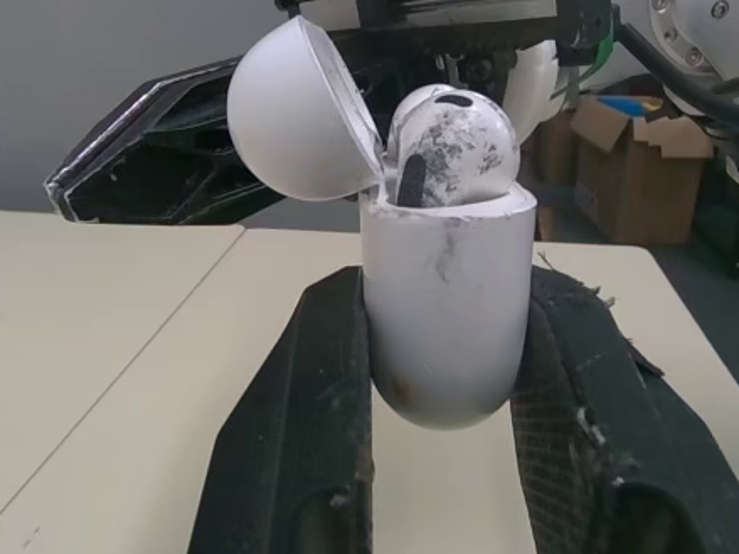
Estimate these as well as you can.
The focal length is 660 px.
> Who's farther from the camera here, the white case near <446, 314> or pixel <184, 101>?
pixel <184, 101>
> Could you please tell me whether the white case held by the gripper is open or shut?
It is open.
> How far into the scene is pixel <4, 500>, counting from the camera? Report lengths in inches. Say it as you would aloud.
thirteen inches
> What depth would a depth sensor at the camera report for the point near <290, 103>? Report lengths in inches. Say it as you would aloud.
three inches
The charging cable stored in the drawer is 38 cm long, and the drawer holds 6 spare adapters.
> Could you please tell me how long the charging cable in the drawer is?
38 cm
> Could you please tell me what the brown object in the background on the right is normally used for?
It is a cardboard box, normally used for storing or shipping things.
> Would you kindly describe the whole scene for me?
Two dark gripper fingers hold a small white earbud case above a pale tabletop, with scuffed white earbuds inside. Behind it is another dark gripper along with other robotic equipment. A cardboard box sits in the background on the right, and a plain grey wall is on the left.
